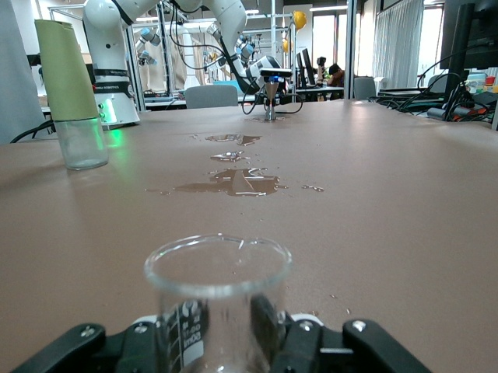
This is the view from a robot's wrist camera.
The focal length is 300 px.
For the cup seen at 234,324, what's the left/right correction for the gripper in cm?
right 0.4 cm
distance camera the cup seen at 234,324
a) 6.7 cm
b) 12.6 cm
b
